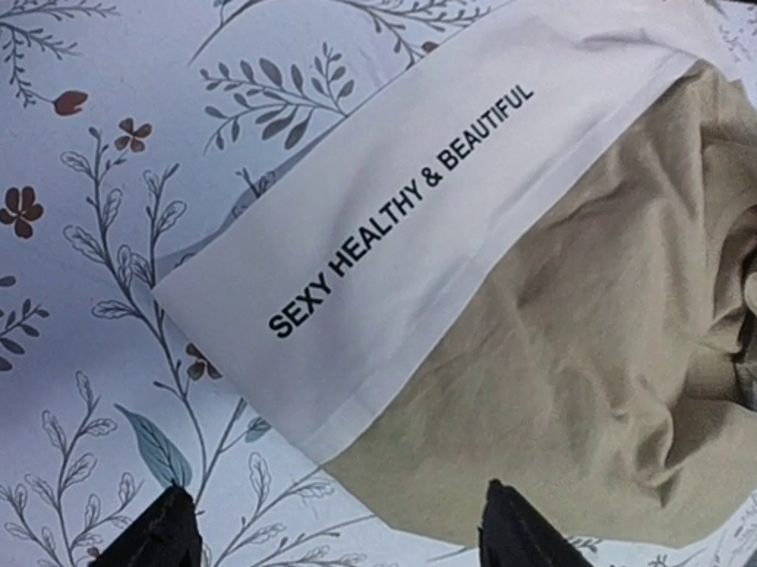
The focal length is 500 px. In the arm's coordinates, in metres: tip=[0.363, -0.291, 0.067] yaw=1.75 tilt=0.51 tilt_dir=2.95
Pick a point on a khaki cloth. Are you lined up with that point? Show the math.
Khaki cloth: pixel (584, 384)
Going straight down, the gripper lands at: (308, 441)
Error right in the image ≈ 0.096 m
Error up in the image ≈ 0.011 m
Image right, in the arm's axes = (cos(yaw), sin(yaw)) = (cos(1.75), sin(1.75)) = (-0.178, 0.984)
Image up, in the arm's axes = (-sin(yaw), cos(yaw)) = (-0.984, -0.178)
Move = error right × image right + error up × image up = 0.096 × (-0.178, 0.984) + 0.011 × (-0.984, -0.178) = (-0.028, 0.093) m
New position = tip + move = (0.363, -0.291) + (-0.028, 0.093) = (0.335, -0.198) m
Distance to move = √((-0.028)² + 0.093²) = 0.097 m
Lined up (within 0.02 m)? 0.097 ≥ 0.02, so no
